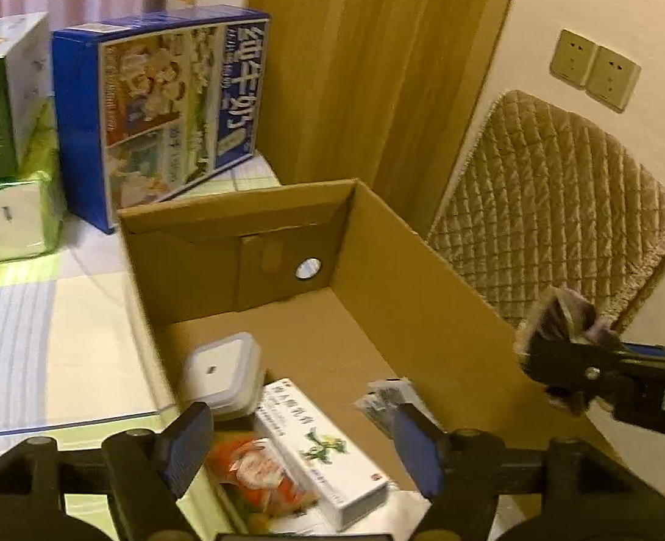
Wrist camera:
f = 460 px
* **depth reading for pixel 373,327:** 0.426 m.
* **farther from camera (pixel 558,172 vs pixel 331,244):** Pixel 558,172.
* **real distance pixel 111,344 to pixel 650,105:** 0.776 m.
